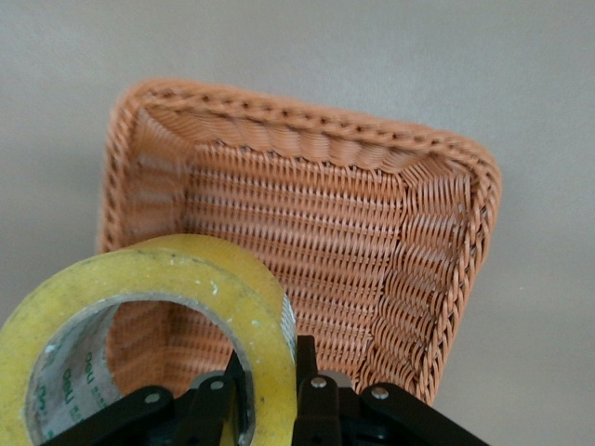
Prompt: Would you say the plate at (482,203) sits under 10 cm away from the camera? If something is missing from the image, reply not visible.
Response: not visible

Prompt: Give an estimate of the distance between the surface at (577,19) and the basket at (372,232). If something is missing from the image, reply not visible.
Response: 20.8 cm

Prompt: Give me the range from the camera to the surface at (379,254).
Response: 28.7 cm

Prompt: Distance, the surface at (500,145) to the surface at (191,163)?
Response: 23.7 cm

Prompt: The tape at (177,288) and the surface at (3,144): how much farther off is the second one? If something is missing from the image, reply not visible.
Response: 15.5 cm

